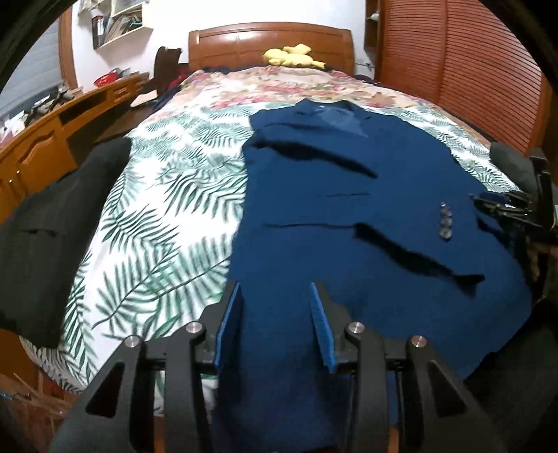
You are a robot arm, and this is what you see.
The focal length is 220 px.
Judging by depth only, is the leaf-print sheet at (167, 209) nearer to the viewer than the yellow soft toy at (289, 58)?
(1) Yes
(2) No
1
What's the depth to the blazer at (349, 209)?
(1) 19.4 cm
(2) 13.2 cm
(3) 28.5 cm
1
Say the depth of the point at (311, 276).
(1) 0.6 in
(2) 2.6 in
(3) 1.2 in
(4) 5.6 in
4
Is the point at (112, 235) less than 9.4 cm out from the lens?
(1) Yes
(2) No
2
